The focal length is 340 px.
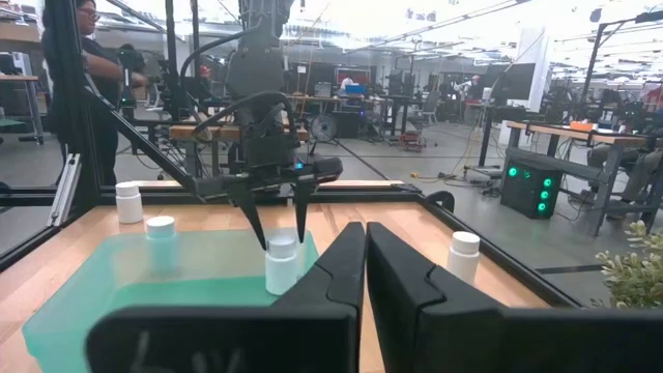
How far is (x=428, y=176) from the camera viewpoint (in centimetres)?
408.0

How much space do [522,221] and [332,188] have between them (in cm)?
301.5

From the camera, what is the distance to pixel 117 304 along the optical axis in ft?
1.282

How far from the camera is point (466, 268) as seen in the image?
0.458 m

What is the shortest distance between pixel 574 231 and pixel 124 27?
5.321 metres

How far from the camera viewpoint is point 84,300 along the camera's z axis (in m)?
0.340

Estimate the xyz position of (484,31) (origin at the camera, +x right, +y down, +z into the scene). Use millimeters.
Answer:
(2276, -2357, 4945)

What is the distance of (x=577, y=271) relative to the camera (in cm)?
231.3

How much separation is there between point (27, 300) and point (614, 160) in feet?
12.464

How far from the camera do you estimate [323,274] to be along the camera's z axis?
0.069 m

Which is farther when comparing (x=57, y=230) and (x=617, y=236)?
(x=617, y=236)

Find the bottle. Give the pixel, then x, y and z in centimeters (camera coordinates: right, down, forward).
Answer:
[281,263], at (-6.3, 9.2, 41.8)

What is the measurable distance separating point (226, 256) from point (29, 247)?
1.044 ft

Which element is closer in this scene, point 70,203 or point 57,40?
point 57,40

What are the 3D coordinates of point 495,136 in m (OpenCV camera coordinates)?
(2.404, -0.784, 4.878)

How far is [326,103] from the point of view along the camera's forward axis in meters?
4.889

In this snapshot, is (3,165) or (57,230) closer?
(57,230)

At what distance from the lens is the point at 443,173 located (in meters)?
4.149
